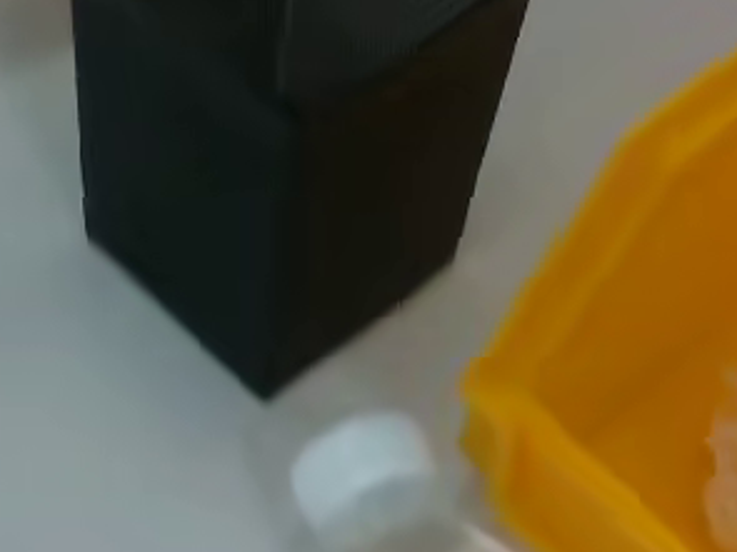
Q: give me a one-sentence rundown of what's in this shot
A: A blurry close view of a black box-like object, a small white round cap-like piece and part of a yellow open container on a pale surface.
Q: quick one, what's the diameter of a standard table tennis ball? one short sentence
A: A standard table tennis ball is 40 mm in diameter.
Q: What's the camera depth reading for pixel (588, 513), in cm? Roughly is fine. Number only.
A: 31
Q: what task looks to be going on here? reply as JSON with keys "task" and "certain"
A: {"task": "unclear, possibly moving items into or out of a container", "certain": false}
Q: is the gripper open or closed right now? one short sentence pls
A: Can't tell, no gripper jaws are clearly visible in this frame.
Q: Checking: how far is pixel (463, 38) from pixel (96, 473), in cm? Roughly is fine. Number only.
A: 14
Q: How far off is the bin @ (620, 305) from pixel (520, 188), in cm? Roughly is fine. Number only.
A: 11
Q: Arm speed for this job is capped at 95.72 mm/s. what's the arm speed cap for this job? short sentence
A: The arm speed is capped at 95.72 mm/s.
